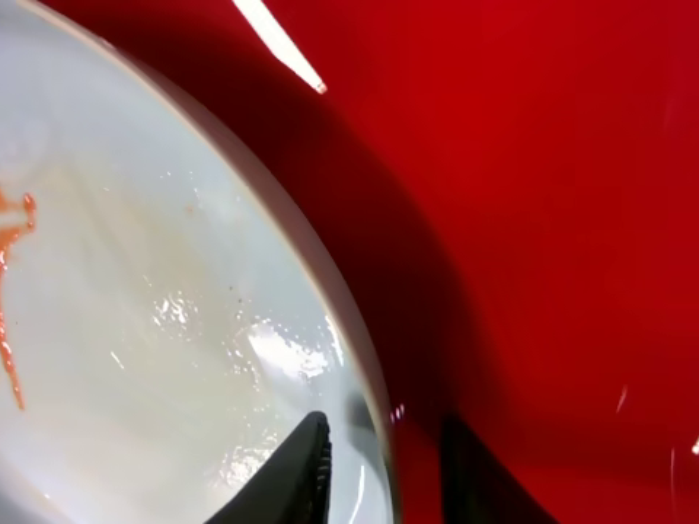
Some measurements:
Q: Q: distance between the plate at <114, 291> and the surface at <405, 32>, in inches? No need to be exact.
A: approx 4 in
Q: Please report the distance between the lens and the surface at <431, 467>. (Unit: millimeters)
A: Around 103 mm.
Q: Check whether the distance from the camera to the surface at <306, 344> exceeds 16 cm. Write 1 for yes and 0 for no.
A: 0
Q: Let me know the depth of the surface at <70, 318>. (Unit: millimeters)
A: About 132 mm.
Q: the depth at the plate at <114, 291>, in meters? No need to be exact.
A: Maybe 0.12 m.
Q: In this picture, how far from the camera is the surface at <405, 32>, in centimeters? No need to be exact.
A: Close to 8 cm.
